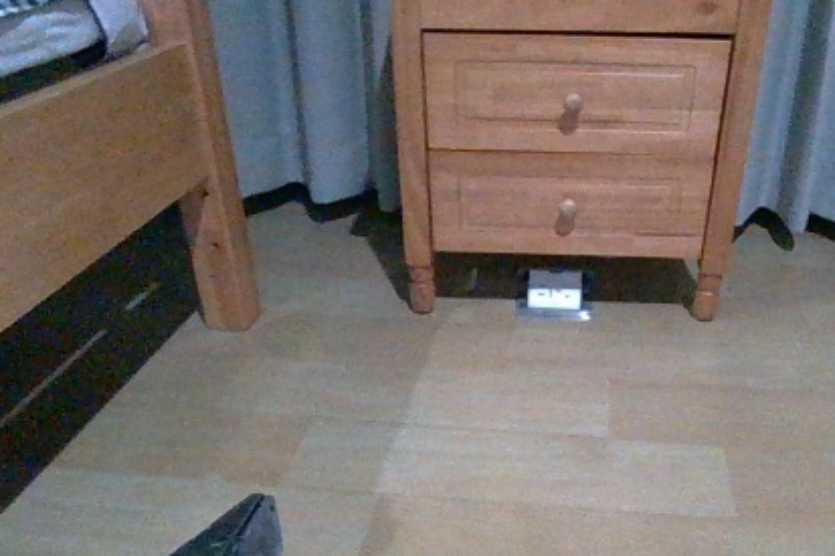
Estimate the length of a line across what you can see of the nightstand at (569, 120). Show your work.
Physical size: about 44.5 cm
Opposite edges: (398, 118), (748, 124)
Size in pixels = sqrt((748 - 398)^2 + (124 - 118)^2) = 350 px
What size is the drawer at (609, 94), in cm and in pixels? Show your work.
Physical size: about 37.2 cm
Opposite edges: (427, 89), (723, 98)
Size in pixels = sqrt((723 - 427)^2 + (98 - 89)^2) = 296 px
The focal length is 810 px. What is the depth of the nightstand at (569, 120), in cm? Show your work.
Distance from the camera = focal length * physical size / size in pixels = 810 * 44.5 / 350 = 103.0 cm
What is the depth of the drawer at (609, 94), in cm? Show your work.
Distance from the camera = focal length * physical size / size in pixels = 810 * 37.2 / 296 = 101.8 cm
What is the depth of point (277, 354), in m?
1.101
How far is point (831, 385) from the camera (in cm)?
106.8
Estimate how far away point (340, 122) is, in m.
1.340
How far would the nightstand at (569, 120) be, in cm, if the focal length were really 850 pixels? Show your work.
Distance from the camera = focal length * physical size / size in pixels = 850 * 44.5 / 350 = 108.1 cm
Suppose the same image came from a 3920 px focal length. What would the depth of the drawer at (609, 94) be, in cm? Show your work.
Distance from the camera = focal length * physical size / size in pixels = 3920 * 37.2 / 296 = 492.6 cm
